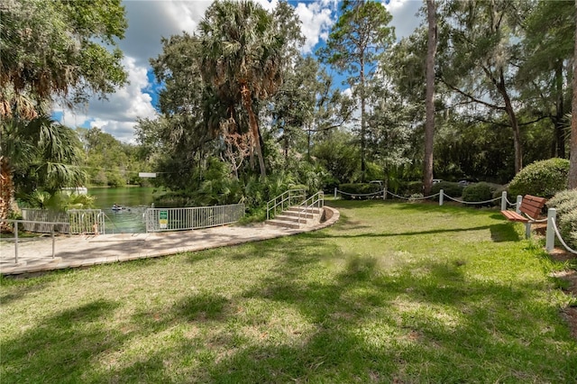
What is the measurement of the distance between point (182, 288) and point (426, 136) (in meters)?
13.3

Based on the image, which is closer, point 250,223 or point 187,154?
point 250,223

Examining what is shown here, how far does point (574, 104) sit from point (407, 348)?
7.74 m

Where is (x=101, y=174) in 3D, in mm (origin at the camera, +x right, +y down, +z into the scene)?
(-33498, -3148, 47469)

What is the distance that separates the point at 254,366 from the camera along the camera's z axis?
2355mm

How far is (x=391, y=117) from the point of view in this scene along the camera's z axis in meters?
15.0

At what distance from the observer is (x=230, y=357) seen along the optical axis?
8.14 feet

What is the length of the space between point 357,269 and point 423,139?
15142 millimetres

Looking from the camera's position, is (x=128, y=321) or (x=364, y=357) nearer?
(x=364, y=357)

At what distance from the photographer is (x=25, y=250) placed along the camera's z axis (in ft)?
21.1

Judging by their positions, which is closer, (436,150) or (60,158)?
(60,158)

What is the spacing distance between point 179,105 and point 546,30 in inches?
797

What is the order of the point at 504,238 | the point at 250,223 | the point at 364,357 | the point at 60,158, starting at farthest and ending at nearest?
the point at 250,223
the point at 60,158
the point at 504,238
the point at 364,357

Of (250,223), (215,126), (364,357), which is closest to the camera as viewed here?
(364,357)

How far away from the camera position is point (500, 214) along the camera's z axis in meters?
8.59

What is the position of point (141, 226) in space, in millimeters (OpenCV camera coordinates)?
(-6425, 1513, 11555)

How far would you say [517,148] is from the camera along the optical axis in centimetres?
1541

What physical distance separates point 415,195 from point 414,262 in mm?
10617

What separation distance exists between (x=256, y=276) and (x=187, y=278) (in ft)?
4.09

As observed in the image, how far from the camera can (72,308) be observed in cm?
366

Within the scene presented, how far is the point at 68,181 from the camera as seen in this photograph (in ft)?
25.2

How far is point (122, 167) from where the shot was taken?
55.0m

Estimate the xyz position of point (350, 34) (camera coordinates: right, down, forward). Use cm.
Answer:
(424, -1080, 1820)
